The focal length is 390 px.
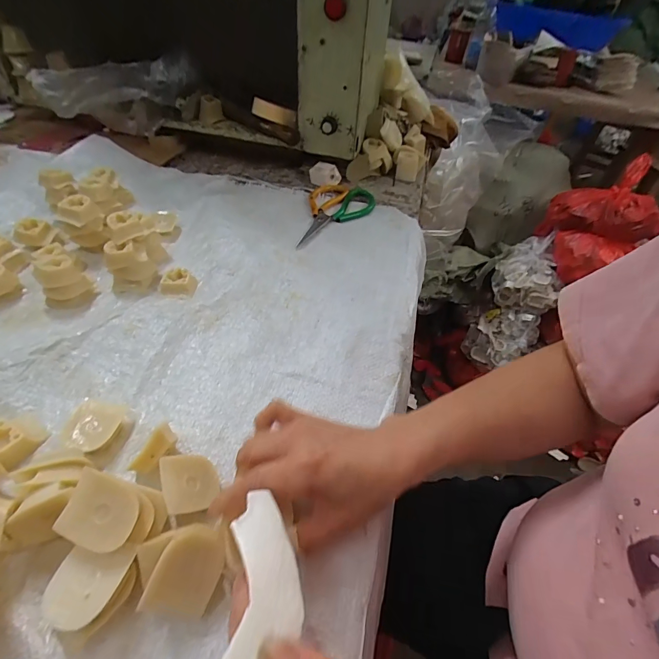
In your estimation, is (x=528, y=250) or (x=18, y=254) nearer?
(x=18, y=254)

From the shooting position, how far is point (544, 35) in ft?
4.84

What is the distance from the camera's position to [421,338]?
1351 mm

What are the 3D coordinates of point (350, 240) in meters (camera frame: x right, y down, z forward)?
(0.030, -0.127, 0.554)

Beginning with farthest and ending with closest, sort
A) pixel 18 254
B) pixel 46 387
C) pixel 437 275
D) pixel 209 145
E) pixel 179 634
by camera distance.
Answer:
1. pixel 437 275
2. pixel 209 145
3. pixel 18 254
4. pixel 46 387
5. pixel 179 634

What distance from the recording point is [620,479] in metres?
0.21

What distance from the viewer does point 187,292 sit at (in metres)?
0.44

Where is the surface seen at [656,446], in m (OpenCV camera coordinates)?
(0.174, 0.062, 0.206)

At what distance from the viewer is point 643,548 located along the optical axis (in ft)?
0.63

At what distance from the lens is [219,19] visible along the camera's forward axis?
0.63 m

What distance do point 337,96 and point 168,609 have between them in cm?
65.1

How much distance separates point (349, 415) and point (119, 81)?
2.187ft

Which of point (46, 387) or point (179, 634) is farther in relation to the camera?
point (46, 387)

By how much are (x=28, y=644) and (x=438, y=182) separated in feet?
3.90

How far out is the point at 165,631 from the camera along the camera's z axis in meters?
0.23

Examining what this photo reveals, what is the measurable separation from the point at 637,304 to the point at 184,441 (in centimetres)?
34.5

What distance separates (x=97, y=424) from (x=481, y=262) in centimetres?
118.4

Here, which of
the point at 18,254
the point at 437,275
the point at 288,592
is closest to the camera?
the point at 288,592

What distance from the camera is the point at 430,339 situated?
4.407 feet

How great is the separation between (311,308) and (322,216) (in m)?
0.19

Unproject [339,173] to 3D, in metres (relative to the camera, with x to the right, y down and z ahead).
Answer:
(0.019, -0.275, 0.683)

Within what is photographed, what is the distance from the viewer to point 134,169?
25.26 inches

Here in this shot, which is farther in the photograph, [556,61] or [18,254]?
[556,61]
